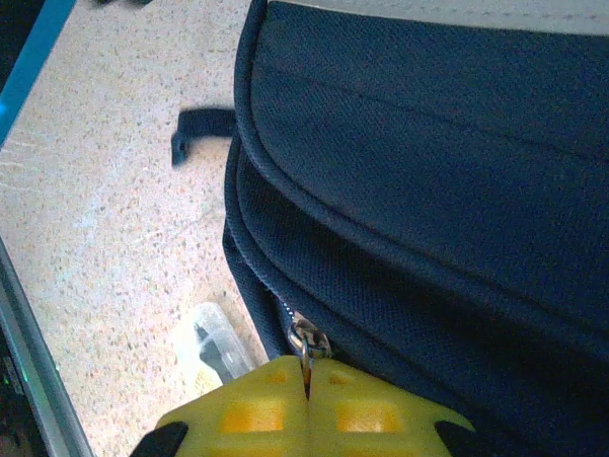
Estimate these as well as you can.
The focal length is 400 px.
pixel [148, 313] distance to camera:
29.6 centimetres
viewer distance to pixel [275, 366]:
8.3 centimetres
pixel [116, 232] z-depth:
32.7 centimetres
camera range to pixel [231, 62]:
28.4 centimetres
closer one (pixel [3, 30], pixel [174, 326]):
Pixel [174, 326]
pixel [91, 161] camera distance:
35.8 centimetres
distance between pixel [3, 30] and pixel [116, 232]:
32.1 centimetres
